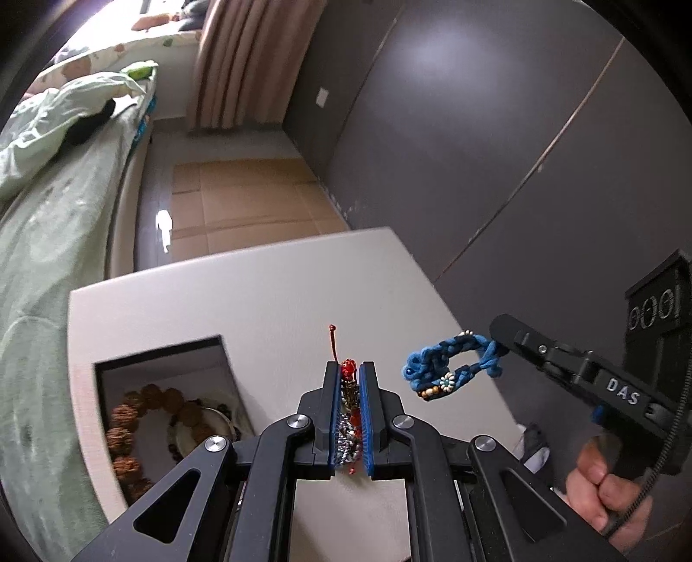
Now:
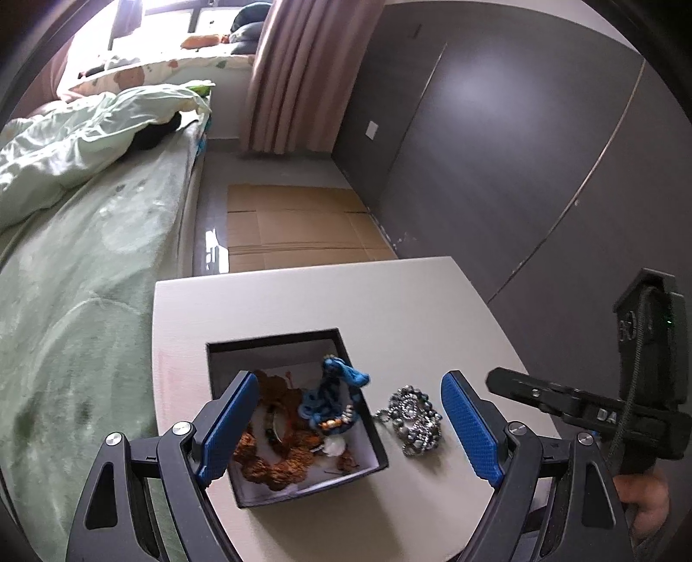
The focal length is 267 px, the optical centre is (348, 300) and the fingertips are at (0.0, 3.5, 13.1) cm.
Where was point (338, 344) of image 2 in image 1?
[224, 351]
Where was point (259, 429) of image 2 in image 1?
[162, 446]
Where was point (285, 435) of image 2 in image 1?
[189, 448]
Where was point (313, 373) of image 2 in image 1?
[217, 380]
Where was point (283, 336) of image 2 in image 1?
[167, 348]
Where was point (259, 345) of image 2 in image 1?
[148, 358]
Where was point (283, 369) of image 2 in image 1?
[181, 378]
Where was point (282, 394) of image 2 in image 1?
[180, 406]
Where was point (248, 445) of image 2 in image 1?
[131, 467]
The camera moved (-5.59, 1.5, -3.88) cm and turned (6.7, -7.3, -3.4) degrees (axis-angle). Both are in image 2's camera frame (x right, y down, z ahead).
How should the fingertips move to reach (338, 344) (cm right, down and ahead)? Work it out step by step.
In image 1: (224, 351)
Lens distortion: too large to triangulate
Depth ≈ 20.1 cm
Right of the camera = (x − centre x) × depth ÷ focal length = (338 − 348) × 20.1 ÷ 267 = -0.8 cm
Down from the camera = (y − centre y) × depth ÷ focal length = (344 − 300) × 20.1 ÷ 267 = 3.3 cm
From the fingertips = (right, down, depth) − fingertips = (-0.8, 3.3, 20.1) − (0.0, 3.5, 13.1) = (-0.8, -0.2, 7.0) cm
Between the fingers? no
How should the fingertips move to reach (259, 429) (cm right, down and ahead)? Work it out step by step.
In image 1: (162, 446)
Lens distortion: too large to triangulate
Depth ≈ 18.6 cm
Right of the camera ≈ -7.0 cm
Down from the camera ≈ 10.2 cm
From the fingertips = (right, down, depth) − fingertips = (-7.0, 10.2, 18.6) − (0.0, 3.5, 13.1) = (-7.0, 6.7, 5.5) cm
Between the fingers? no
